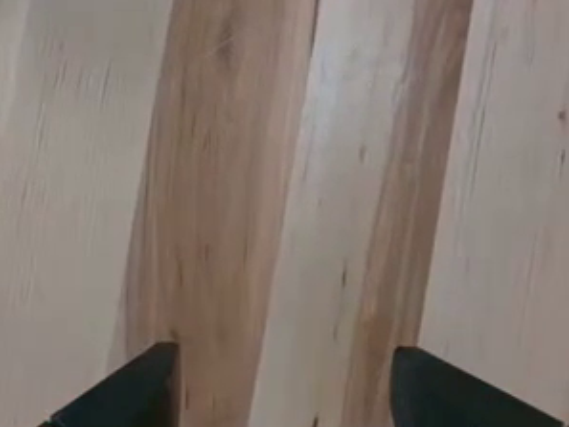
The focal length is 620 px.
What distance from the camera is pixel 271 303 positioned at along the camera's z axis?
0.178 metres

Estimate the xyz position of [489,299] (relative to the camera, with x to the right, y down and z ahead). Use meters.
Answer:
(0.058, 0.025, 0.179)

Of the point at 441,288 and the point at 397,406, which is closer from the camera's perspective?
the point at 397,406

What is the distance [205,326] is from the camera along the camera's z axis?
0.579 feet

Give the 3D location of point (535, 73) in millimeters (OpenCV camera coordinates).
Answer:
(72, -40, 189)

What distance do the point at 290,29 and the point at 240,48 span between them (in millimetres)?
16

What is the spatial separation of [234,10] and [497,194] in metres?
0.094

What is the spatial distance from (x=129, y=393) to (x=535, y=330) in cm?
13.5

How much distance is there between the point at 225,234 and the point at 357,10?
0.077 m

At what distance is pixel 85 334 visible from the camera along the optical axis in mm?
176

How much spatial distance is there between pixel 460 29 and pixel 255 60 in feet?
0.199

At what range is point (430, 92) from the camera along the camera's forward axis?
0.617 ft

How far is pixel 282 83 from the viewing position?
188 mm

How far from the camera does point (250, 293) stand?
17.8cm

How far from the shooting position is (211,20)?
7.49 inches

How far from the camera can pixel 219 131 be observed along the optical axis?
0.185 meters

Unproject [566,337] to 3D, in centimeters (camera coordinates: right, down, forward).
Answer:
(7.9, 3.5, 17.8)

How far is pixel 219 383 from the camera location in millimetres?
174

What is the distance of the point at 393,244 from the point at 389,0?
72mm
